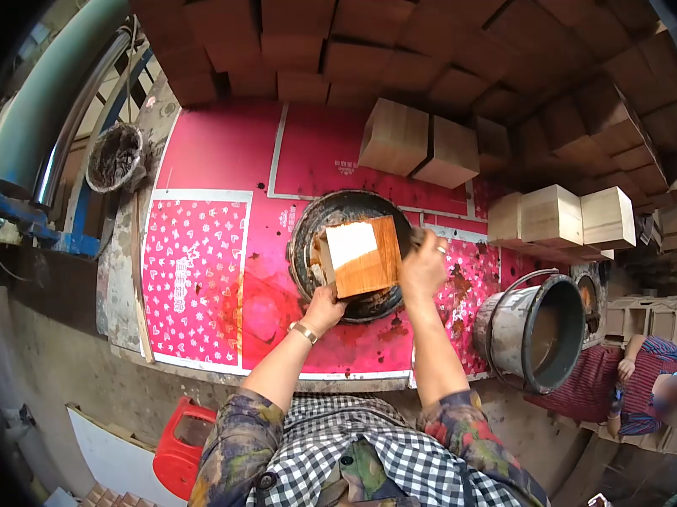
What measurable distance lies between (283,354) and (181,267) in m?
0.33

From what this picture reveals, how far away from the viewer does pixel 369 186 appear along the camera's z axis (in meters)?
0.61

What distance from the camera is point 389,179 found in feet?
2.03

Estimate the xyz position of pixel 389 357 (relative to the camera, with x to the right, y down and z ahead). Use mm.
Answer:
(119, 245, 571)

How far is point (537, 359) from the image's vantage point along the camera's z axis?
1.746 ft

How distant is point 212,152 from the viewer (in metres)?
0.56

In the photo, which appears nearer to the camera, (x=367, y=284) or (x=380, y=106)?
(x=367, y=284)

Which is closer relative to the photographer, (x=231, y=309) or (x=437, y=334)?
(x=437, y=334)

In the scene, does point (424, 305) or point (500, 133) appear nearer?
point (424, 305)

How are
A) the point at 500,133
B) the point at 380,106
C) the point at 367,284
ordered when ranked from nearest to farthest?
the point at 367,284, the point at 380,106, the point at 500,133

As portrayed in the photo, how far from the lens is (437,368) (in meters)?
0.35

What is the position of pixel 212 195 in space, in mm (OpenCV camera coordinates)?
(-297, -137, 550)

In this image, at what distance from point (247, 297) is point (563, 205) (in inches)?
29.08

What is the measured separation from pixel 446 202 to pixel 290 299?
465 mm

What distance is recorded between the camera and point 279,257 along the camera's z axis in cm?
56.3

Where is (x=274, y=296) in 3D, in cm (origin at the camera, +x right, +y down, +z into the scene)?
(-14.0, 9.3, 54.8)

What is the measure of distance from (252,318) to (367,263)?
279 millimetres

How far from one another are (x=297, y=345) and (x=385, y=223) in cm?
26.0

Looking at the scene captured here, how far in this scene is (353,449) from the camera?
0.734 feet

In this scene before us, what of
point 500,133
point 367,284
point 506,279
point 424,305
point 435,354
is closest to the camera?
point 435,354

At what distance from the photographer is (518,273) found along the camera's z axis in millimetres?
660

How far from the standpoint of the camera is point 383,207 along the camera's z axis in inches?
23.69

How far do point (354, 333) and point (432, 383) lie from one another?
244 millimetres
